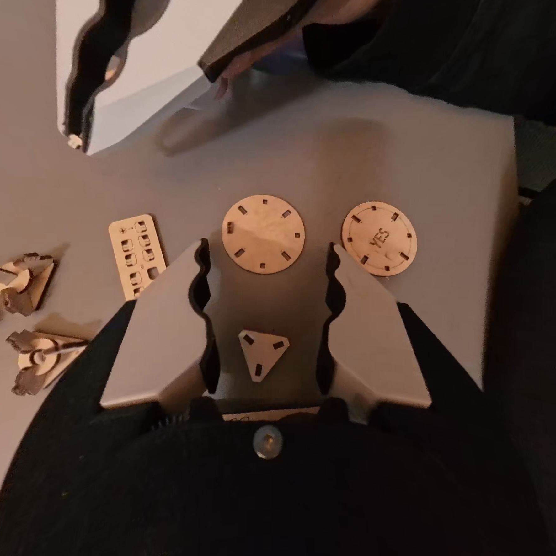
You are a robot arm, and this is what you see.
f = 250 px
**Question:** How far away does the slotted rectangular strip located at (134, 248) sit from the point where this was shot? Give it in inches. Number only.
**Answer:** 5.7

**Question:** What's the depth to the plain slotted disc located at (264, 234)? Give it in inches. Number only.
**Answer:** 6.3

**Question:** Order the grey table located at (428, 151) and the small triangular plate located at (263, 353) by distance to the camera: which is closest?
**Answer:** small triangular plate

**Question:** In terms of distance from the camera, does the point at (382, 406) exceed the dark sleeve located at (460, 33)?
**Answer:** No.

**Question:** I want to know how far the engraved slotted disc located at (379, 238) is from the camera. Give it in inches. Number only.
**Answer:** 6.7

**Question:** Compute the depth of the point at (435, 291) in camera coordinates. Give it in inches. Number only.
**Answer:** 6.7

